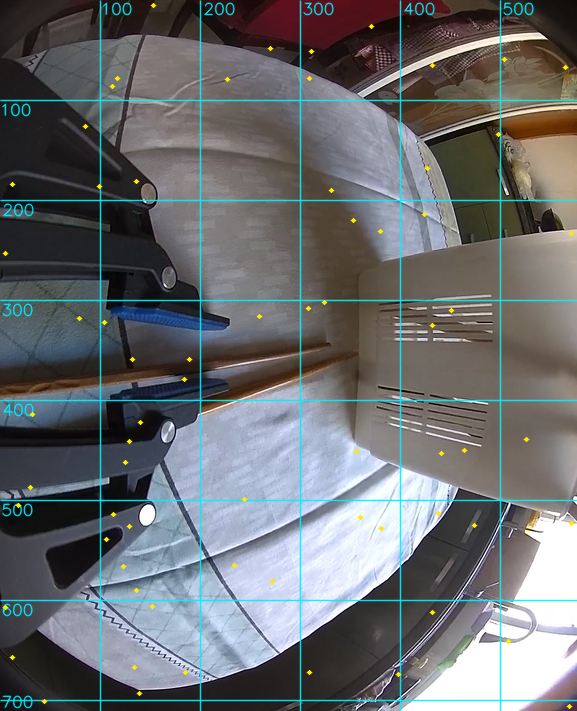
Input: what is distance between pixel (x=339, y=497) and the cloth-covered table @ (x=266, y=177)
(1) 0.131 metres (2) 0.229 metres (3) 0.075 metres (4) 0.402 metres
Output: 2
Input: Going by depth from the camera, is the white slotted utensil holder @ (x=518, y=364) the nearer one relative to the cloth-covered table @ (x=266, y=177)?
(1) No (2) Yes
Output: 2
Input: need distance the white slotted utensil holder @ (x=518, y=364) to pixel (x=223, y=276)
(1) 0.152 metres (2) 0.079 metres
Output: 1
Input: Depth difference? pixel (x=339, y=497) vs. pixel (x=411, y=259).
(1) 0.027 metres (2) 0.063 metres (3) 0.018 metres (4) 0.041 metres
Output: 4
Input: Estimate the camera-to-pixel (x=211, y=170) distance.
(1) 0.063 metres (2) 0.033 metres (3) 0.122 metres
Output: 3
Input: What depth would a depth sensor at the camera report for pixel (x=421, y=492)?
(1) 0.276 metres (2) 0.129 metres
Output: 1
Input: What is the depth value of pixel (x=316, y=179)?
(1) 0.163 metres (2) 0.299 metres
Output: 1
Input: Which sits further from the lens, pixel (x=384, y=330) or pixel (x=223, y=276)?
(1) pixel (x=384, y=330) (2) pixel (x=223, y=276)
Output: 1
